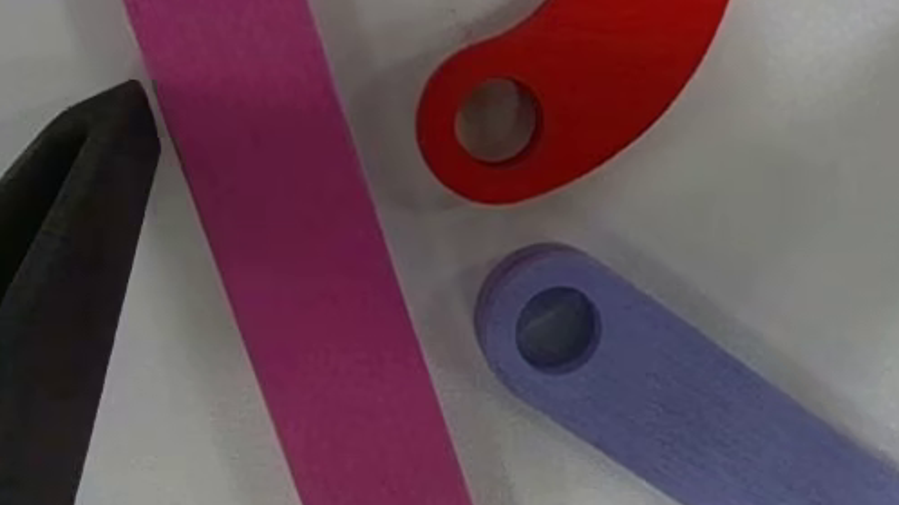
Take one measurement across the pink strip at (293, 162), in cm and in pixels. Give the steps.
Real size ≈ 1.7 cm
Endpoints: (193, 196), (351, 143)
Apparent size = √((351 - 193)² + (196 - 143)²) = 167 px
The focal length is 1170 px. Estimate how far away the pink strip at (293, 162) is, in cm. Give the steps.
Depth = focal length × real size / apparent size = 1170 × 1.7 / 167 = 11.9 cm
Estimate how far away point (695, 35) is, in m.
0.13
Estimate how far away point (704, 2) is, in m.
0.13
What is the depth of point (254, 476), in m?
0.13
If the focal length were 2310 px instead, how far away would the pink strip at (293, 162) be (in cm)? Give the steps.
Depth = focal length × real size / apparent size = 2310 × 1.7 / 167 = 23.5 cm
